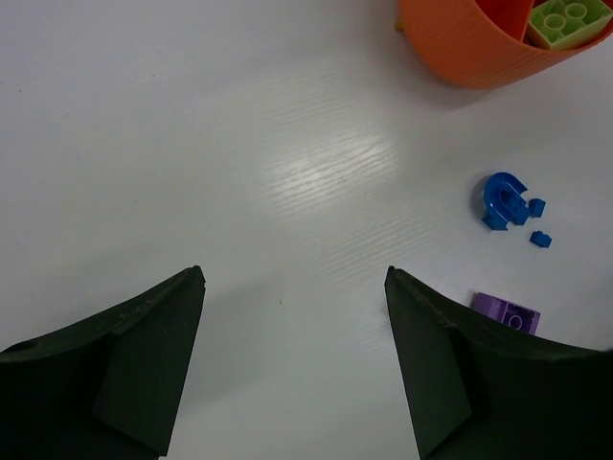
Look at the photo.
How far is pixel (339, 168) from where the picture was taken? I need it in inches. Round it.
Answer:
12 inches
Which sits in front relative to the camera, pixel (81, 347) or the purple brick at pixel (507, 310)?
Answer:
Pixel (81, 347)
How far does the camera sit from pixel (525, 224)? I need it in inches. Round it.
Answer:
14 inches
Camera distance of the blue arch at pixel (503, 200)? I need it in inches. Round it.
Answer:
13 inches
Pick the nearer of pixel (136, 344) and pixel (568, 17).
Answer:
Pixel (136, 344)
With pixel (102, 319) as zero, what's the depth of pixel (196, 244)? I need it in inches. Round it.
Answer:
8 inches
